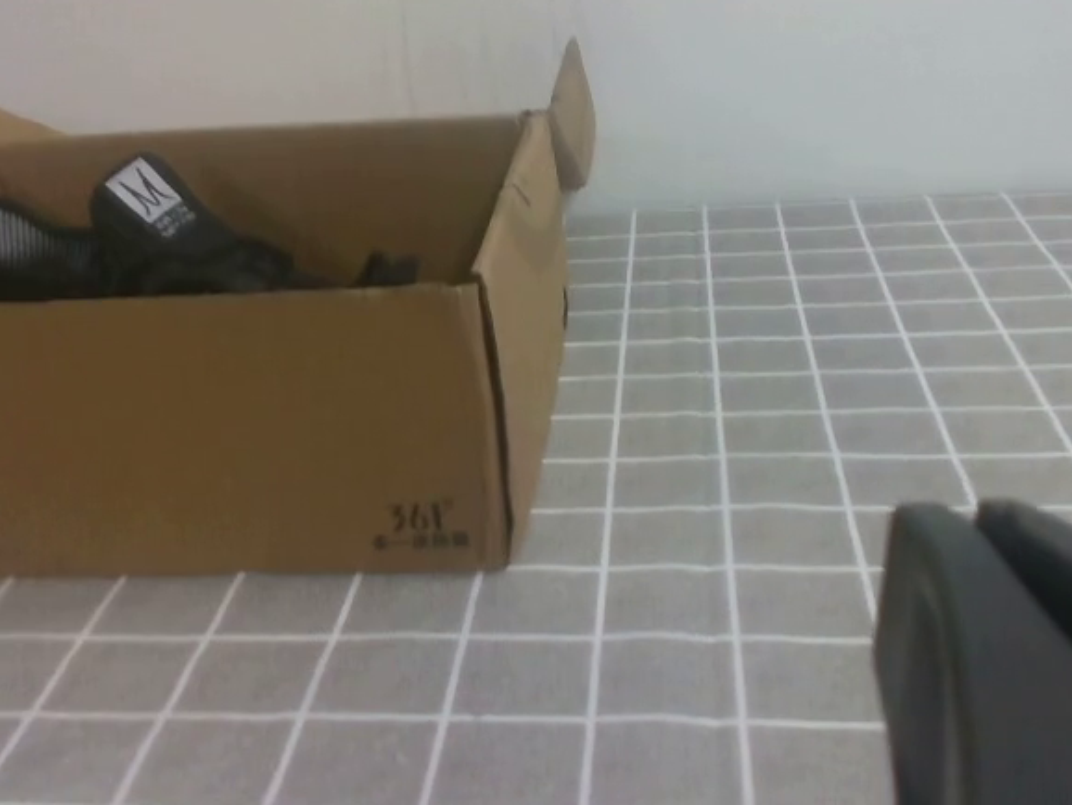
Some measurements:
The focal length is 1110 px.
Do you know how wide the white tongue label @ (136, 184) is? Approximately 2.8 cm.
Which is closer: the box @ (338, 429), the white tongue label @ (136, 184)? The box.
